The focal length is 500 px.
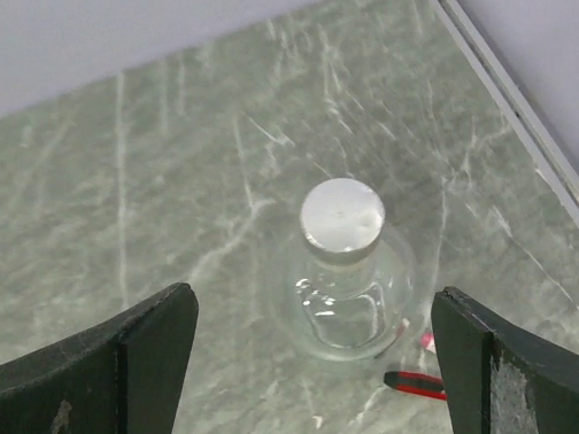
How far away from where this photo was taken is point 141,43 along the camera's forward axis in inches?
20.05

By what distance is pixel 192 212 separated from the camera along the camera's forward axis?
1.509ft

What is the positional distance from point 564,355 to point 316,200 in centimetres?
12.2

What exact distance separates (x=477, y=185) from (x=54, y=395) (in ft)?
1.386

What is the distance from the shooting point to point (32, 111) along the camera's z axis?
0.519m

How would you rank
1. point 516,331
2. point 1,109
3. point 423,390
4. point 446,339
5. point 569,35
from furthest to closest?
point 1,109, point 569,35, point 423,390, point 446,339, point 516,331

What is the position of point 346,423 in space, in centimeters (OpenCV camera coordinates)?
(4.4, 16.0, 37.9)

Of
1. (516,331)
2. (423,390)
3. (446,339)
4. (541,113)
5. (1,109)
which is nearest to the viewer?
(516,331)

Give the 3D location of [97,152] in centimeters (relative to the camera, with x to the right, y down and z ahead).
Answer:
(-18.2, -6.1, 49.4)

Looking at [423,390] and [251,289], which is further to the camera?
[251,289]

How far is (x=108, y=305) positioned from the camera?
435 millimetres

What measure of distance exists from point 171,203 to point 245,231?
0.244 feet

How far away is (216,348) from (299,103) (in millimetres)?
243

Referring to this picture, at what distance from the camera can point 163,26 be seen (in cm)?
50.2

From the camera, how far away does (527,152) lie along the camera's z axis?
1.476 feet

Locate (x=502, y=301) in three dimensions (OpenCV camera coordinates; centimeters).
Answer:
(17.8, 7.1, 40.1)

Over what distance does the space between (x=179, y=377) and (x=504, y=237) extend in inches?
14.14

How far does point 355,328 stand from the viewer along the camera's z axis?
0.893 ft

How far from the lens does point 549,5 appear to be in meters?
0.433

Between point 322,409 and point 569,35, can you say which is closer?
point 322,409

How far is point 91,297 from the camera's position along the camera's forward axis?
17.28 inches

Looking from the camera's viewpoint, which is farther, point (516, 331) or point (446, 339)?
point (446, 339)

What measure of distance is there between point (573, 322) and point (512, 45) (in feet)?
0.946
